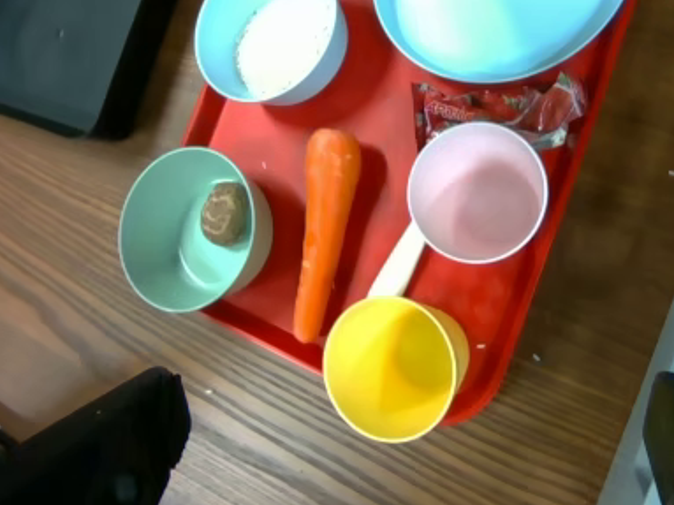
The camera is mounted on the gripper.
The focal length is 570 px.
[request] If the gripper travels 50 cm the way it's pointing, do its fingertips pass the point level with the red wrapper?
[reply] yes
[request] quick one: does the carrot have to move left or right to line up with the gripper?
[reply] right
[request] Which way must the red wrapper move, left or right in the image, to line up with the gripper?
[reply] left
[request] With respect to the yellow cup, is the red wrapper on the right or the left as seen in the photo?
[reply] right
